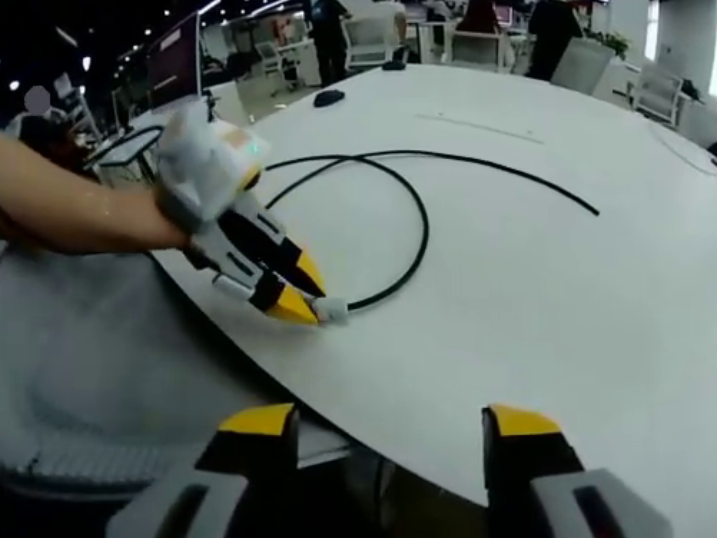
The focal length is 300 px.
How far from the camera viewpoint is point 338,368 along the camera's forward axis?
25.2 centimetres

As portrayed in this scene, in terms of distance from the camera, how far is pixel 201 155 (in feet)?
0.530

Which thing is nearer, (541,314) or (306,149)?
(541,314)

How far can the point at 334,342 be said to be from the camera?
0.888 feet

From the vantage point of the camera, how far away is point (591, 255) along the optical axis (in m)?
0.276

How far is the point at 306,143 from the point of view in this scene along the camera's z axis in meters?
0.580

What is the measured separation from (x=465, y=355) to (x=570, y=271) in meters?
0.159

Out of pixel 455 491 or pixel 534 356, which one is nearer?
pixel 455 491

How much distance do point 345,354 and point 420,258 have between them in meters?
0.127

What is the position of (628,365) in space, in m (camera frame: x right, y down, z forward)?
(0.248, 0.090, 0.185)

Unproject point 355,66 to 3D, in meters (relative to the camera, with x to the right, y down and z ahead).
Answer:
(-0.087, -2.005, 2.513)

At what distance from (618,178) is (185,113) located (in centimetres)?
60.9

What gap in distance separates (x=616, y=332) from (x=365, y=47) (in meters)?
2.977

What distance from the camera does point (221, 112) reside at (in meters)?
1.799

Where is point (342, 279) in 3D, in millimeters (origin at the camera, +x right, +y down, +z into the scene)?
(-17, 11, 319)

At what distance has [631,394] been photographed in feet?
0.548

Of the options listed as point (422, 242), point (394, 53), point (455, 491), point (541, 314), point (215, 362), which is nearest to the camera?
point (455, 491)

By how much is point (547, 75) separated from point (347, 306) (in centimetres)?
283.7

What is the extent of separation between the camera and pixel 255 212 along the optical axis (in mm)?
257

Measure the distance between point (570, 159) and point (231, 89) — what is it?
2.170 m

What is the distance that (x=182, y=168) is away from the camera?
0.528ft

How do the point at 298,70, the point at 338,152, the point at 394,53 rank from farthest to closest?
the point at 298,70
the point at 394,53
the point at 338,152

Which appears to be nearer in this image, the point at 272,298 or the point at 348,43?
the point at 272,298
